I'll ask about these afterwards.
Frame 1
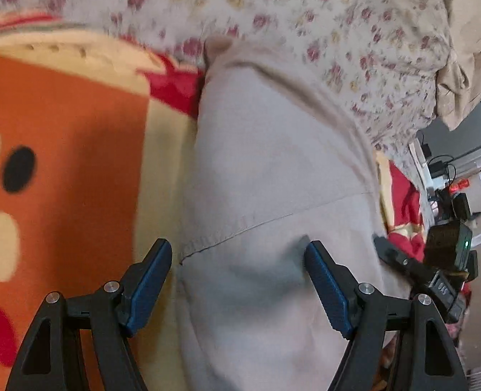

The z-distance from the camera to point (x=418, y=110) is 46.8cm.
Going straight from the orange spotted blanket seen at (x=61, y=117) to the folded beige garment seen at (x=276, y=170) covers 16.4cm.
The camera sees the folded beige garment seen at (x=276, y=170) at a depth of 13.6cm.
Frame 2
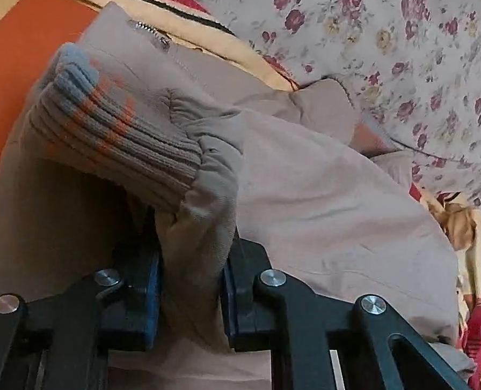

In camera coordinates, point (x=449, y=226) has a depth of 48.9cm.
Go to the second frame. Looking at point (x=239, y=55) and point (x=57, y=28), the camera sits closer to point (x=57, y=28).
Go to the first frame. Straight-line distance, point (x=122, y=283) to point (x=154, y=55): 23.0cm.
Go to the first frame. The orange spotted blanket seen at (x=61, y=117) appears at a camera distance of 11.8cm.
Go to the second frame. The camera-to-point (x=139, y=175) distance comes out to 9.6cm.
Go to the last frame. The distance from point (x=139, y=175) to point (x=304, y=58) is 26.6cm.
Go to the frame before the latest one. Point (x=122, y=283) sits 7.6cm from the camera.
